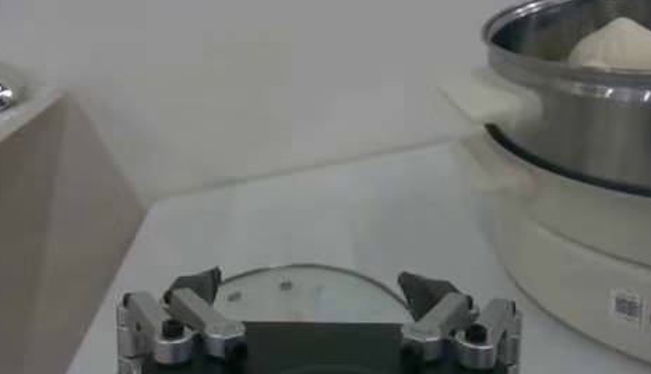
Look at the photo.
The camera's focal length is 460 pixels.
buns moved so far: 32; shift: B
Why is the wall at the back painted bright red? It isn't red; it's whitish.
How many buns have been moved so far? 32 buns
Please identify which of the point at (x=644, y=108) and the point at (x=67, y=11) is nearest the camera. Reply in plain English. It's the point at (x=644, y=108).
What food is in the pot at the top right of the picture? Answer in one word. Bun
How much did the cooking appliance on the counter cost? The photo can't tell me what it cost.
